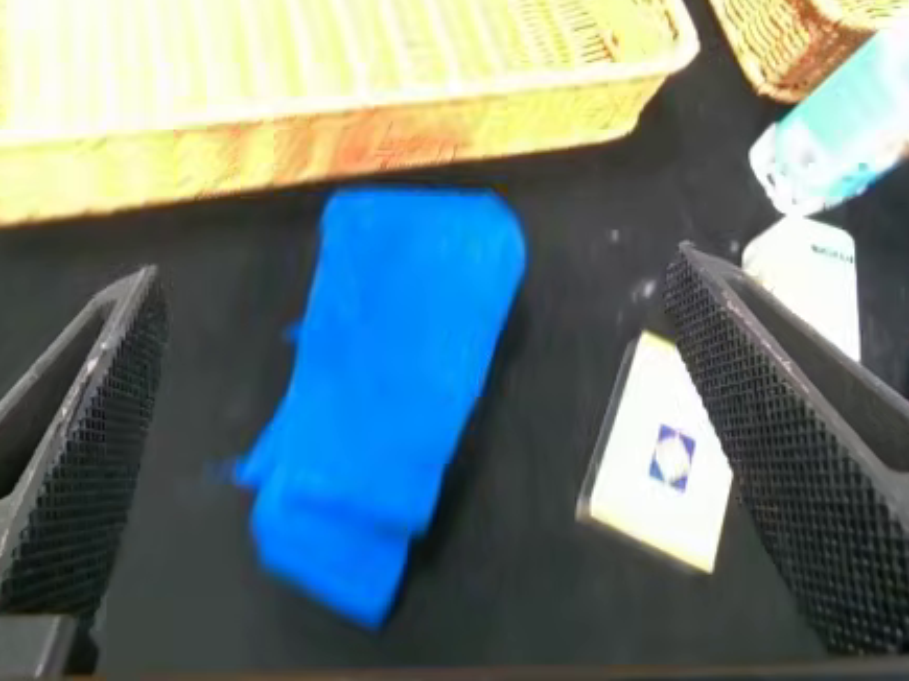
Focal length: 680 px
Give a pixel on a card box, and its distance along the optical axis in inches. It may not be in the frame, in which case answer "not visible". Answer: x=665, y=477, 12 inches
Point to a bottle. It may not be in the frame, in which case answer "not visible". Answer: x=897, y=84
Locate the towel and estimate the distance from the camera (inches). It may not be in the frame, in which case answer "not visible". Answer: x=385, y=400, 11 inches
